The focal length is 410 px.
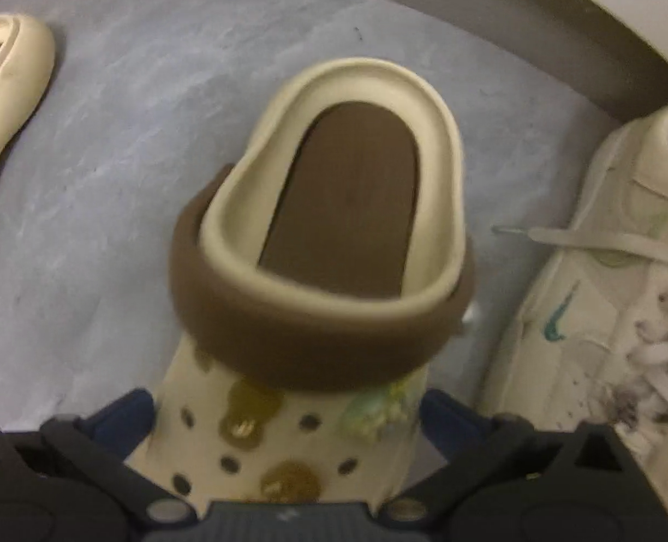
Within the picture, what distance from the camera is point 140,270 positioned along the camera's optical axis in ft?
0.534

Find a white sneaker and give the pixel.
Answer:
[621,296]

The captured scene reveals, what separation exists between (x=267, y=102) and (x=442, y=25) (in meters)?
0.111

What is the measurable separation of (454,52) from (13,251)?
0.252m

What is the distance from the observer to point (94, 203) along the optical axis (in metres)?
0.166

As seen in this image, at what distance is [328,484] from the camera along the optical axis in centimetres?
11.7

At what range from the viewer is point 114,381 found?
0.502 ft

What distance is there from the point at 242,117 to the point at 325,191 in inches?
2.80

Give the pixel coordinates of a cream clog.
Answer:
(327,241)

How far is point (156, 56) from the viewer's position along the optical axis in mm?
181

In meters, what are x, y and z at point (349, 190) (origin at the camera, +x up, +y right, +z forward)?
(0.028, 0.006, 0.138)

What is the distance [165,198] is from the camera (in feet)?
0.554

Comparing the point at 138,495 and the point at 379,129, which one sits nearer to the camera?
the point at 138,495

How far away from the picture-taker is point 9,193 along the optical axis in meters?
0.164

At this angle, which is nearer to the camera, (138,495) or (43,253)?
(138,495)

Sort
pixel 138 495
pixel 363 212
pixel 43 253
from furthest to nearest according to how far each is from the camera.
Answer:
1. pixel 43 253
2. pixel 363 212
3. pixel 138 495

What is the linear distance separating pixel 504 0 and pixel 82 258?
10.62 inches

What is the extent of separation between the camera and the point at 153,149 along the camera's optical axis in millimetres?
172

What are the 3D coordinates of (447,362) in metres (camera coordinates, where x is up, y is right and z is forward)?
(-0.038, 0.048, 0.165)
